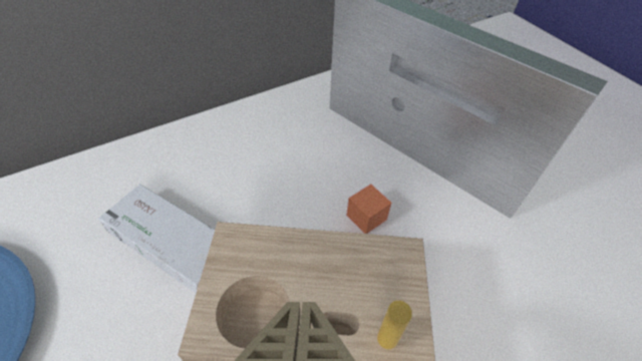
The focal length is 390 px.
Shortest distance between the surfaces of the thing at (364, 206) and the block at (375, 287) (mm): 40
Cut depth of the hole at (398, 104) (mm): 4
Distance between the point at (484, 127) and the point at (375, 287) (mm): 160
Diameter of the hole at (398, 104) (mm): 14
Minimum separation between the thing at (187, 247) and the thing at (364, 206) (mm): 95
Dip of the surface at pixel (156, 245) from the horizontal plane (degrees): 0
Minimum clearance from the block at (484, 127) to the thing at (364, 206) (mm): 70
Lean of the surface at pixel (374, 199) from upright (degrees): 90
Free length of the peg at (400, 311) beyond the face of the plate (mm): 37
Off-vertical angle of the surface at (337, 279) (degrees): 90
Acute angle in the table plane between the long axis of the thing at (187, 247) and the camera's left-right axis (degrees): 32
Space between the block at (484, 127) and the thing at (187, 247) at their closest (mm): 182
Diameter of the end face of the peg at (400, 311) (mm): 11
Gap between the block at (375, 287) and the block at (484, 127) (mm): 112
